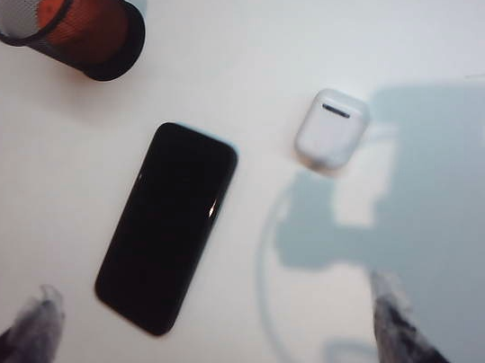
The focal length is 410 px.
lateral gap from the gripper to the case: 62mm right.
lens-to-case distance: 300mm.
